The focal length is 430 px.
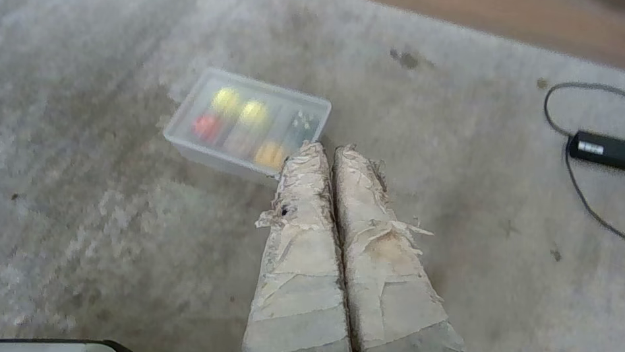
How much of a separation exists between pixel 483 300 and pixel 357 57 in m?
0.562

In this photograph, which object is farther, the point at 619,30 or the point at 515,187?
the point at 619,30

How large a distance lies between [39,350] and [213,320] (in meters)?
0.290

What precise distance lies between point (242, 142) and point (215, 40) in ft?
1.104

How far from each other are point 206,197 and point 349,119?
0.325 metres

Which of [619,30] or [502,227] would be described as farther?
[619,30]

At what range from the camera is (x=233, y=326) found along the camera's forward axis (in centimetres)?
66.7

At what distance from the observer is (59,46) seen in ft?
3.240

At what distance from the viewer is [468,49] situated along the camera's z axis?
3.163ft

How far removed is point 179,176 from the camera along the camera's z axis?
0.802 meters

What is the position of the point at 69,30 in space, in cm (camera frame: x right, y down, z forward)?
(-59.7, -35.8, 101.7)

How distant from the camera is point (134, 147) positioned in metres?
0.836

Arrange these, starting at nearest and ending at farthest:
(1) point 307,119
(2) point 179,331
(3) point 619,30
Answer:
(2) point 179,331, (1) point 307,119, (3) point 619,30

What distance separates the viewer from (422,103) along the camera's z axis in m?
0.886

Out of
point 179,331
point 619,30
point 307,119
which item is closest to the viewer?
point 179,331

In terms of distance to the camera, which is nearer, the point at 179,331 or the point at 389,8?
the point at 179,331

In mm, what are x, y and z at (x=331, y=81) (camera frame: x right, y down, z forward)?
(39, -201, 916)

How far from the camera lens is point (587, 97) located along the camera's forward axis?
0.893 meters

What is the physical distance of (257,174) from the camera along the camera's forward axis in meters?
0.764

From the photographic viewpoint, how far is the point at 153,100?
89.7 centimetres

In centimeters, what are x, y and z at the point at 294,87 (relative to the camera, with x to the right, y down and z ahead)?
(-4.0, -18.8, 91.1)

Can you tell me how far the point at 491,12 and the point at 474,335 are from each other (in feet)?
2.478

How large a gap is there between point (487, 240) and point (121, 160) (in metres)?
0.696
